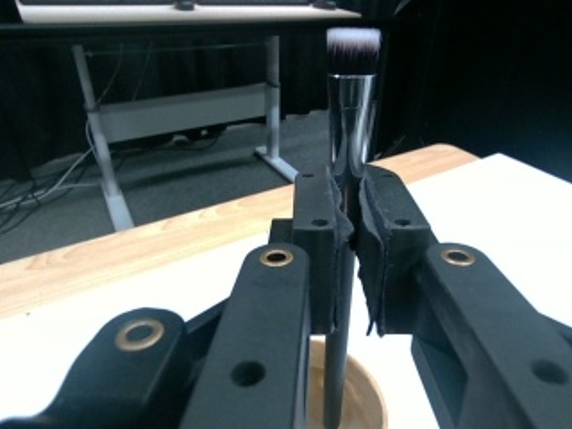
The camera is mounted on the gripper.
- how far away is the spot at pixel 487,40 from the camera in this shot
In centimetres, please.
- Somewhere near 111 cm.
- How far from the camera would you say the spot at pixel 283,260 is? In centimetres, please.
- I'd estimate 8 cm.
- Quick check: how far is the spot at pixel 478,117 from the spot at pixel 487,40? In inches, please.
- 9 in
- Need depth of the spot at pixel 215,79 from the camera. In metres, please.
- The depth is 1.94 m.
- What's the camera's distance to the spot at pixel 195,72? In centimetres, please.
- It's 184 cm away.
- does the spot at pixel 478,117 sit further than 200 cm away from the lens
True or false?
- False
